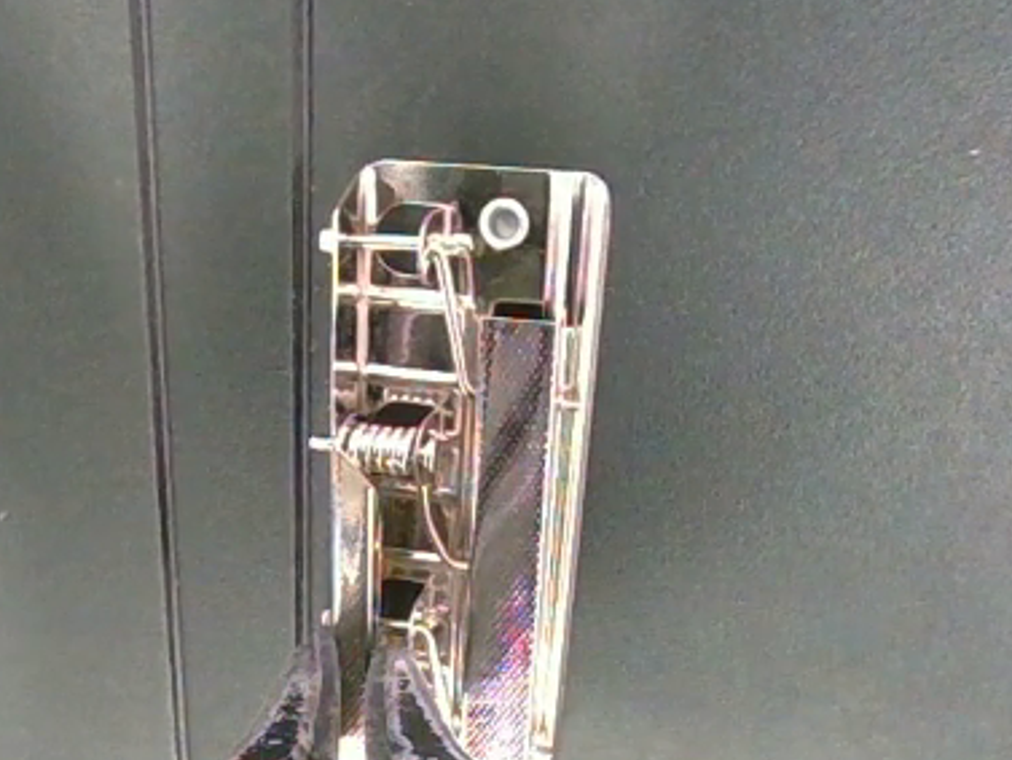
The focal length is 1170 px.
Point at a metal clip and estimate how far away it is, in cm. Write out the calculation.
Pixel: (463, 245)
Edge pixels: (333, 474), (579, 496)
Size in the image = √((579 - 333)² + (496 - 474)²) = 247 px
Real size ≈ 3.0 cm
Depth = focal length × real size / size in the image = 1170 × 3.0 / 247 = 14.2 cm
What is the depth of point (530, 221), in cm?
13.0
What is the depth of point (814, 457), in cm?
13.6
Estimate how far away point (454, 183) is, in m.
0.131
